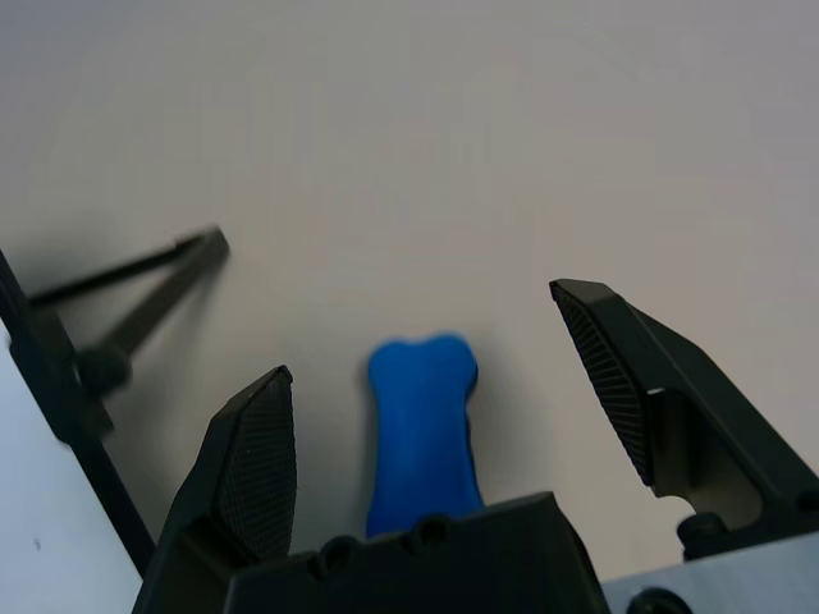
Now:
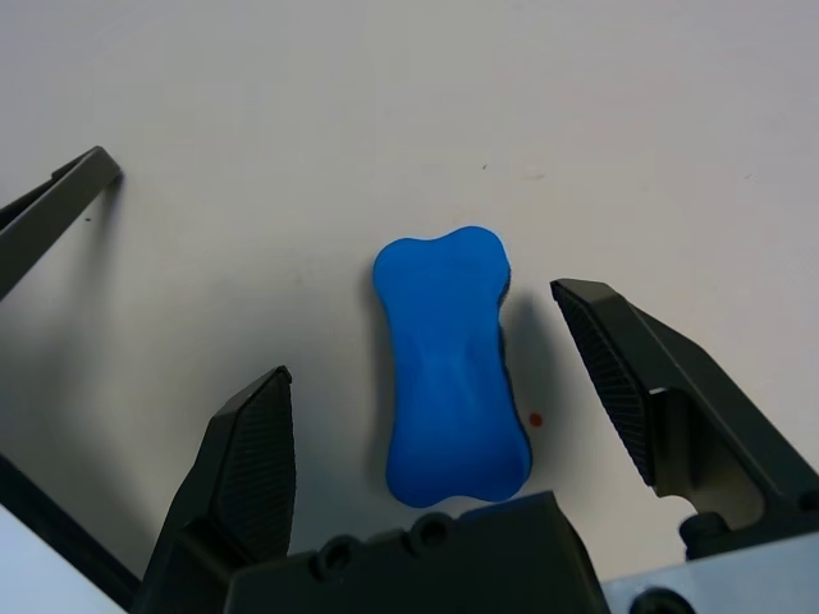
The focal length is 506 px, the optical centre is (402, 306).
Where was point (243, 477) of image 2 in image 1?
on the gripper
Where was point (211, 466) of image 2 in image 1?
on the gripper
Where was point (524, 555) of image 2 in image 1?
on the gripper
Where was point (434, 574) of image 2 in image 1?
on the gripper
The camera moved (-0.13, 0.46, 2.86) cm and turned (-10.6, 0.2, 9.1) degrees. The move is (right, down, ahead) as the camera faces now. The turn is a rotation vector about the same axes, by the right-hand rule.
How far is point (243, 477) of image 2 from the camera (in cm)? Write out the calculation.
In image 1: it moves with the camera, so can't triangulate
Estimated depth ≈ 9.4 cm
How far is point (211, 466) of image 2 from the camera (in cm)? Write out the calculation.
In image 1: it moves with the camera, so can't triangulate
Estimated depth ≈ 9.0 cm
